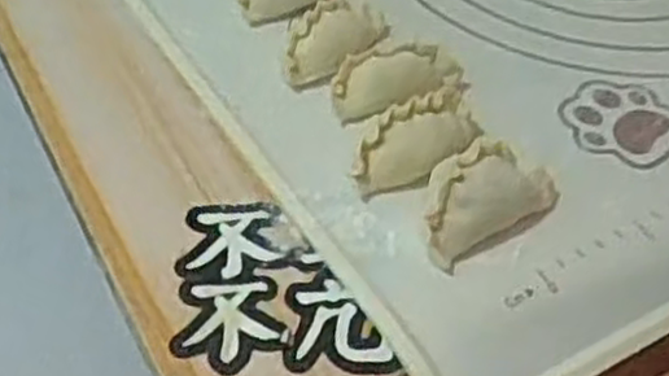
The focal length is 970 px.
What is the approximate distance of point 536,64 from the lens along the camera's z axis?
433 millimetres

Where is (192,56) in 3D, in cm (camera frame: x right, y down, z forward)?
(-6.2, -5.7, 41.7)

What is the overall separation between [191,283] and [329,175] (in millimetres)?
70

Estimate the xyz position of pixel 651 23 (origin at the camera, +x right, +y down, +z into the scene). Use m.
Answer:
(0.147, -0.076, 0.458)

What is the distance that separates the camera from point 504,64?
0.430 meters

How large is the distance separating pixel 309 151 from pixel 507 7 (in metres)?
0.140

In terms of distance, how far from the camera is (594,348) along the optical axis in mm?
336

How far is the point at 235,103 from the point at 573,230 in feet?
0.469

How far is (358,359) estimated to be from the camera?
1.052ft

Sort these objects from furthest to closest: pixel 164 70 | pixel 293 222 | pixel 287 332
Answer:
pixel 164 70 → pixel 293 222 → pixel 287 332

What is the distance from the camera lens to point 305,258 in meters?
0.346

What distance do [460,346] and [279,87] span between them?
0.138 m

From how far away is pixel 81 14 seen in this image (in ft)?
1.420

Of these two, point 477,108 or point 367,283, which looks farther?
point 477,108

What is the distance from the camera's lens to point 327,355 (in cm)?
31.9

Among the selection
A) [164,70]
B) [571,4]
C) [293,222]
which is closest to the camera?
[293,222]

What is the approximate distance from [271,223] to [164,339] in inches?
2.45

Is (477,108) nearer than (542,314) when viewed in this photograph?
No

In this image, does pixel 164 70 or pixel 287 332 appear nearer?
pixel 287 332

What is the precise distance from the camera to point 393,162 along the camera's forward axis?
0.368m

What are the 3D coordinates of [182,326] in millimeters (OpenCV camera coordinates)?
(-51, 46, 326)

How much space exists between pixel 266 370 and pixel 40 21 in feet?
0.678

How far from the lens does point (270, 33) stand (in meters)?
0.429
